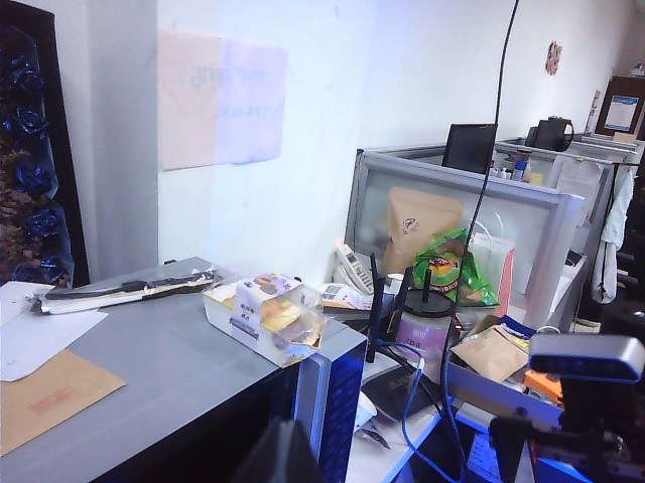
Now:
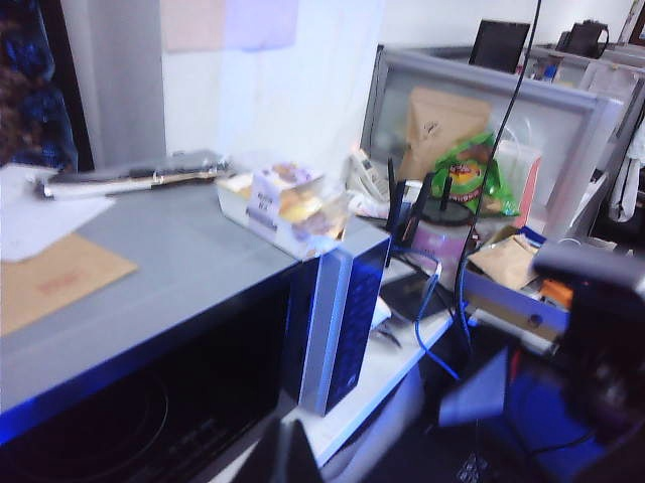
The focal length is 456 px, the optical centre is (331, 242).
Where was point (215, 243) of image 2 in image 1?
[200, 353]
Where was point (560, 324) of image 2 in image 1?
[545, 415]
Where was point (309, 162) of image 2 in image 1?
[295, 263]
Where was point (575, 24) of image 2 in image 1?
[541, 121]
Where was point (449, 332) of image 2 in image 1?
[438, 428]
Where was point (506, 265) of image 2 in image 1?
[489, 356]
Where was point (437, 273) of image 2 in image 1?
[420, 367]
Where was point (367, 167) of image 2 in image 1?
[351, 260]
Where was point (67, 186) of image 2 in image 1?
[63, 302]
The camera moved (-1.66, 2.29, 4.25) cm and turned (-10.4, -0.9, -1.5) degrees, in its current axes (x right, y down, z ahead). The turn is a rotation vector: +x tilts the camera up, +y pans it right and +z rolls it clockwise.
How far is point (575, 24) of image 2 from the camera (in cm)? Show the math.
Match in image 1: (541, 121)
Lens distortion: small
Without the rotation = (541, 121) rotated by (10.4, 0.9, 1.5) degrees = (569, 32)
Disparity in y = 32 − 24 = 8 px, too small to triangulate
Depth ≈ 263.4 cm
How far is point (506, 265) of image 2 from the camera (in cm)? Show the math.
Match in image 1: (489, 356)
Lens distortion: small
Without the rotation = (489, 356) rotated by (10.4, 0.9, 1.5) degrees = (490, 275)
Disparity in x = 490 − 506 = -16 px
Pixels from centre = 490 − 331 = 159 px
Depth = (focal length × move right − pixels from centre × move ahead) / disparity = (456 × (-1.66) − 159 × 4.25) / (-16) = (-756.96 − 675.75) / (-16) = -1432.71 / (-16) = 89.5 cm
